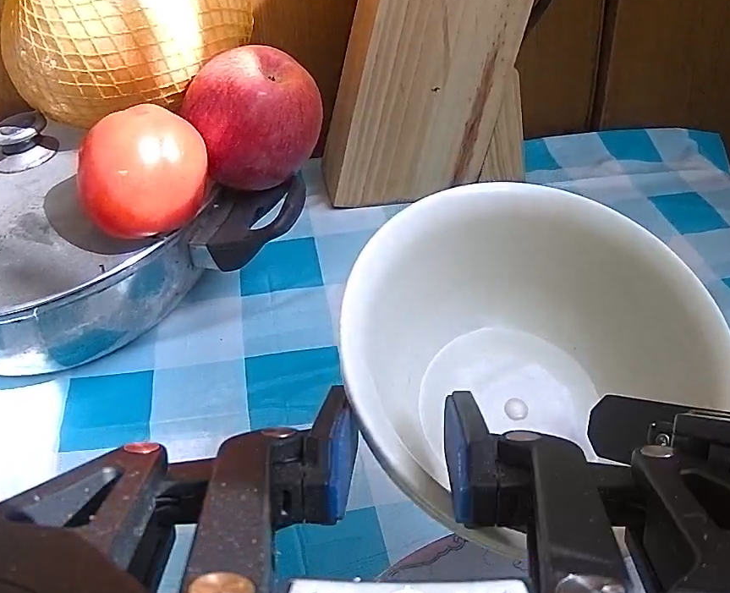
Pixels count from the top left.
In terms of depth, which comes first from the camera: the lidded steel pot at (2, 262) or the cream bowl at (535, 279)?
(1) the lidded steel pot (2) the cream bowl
2
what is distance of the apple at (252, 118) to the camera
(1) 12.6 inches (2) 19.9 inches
1
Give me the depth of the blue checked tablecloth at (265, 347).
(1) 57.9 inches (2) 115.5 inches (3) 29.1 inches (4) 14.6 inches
4
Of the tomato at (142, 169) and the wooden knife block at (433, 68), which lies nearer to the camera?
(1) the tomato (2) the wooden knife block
1
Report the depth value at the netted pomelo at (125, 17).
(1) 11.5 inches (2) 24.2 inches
1
